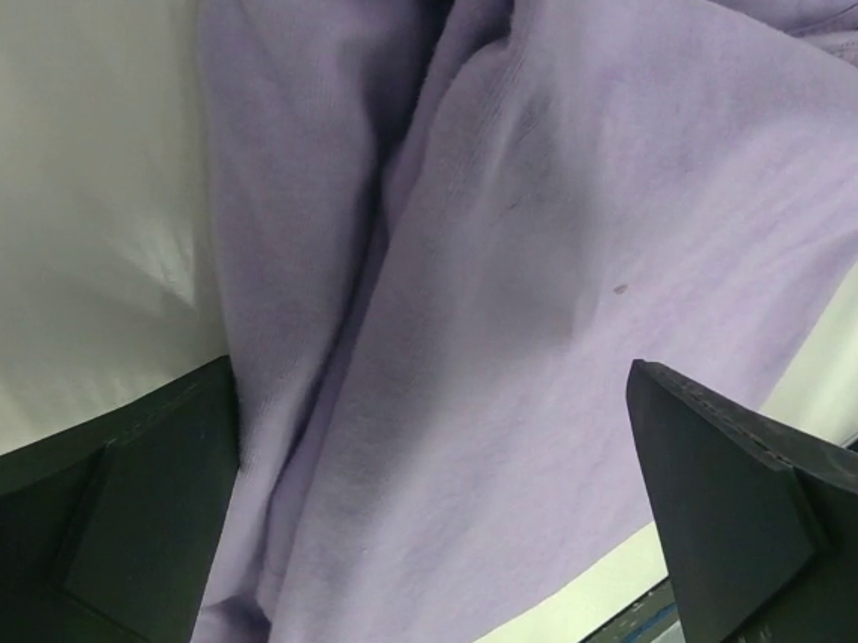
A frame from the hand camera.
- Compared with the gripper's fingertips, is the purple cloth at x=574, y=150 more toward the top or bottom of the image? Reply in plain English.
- The purple cloth at x=574, y=150 is nearer the top of the image than the gripper's fingertips.
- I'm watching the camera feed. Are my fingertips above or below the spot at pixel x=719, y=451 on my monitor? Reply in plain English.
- The fingertips appear above the spot at pixel x=719, y=451 in the frame.
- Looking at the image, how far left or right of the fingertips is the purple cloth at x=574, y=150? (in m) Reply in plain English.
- Taken left-right from the claw, the purple cloth at x=574, y=150 is located 0.026 m to the right.
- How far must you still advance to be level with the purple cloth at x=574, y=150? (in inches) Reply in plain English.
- Measured along the approach axis, the fingertips are short of the purple cloth at x=574, y=150 by 0.5 in.
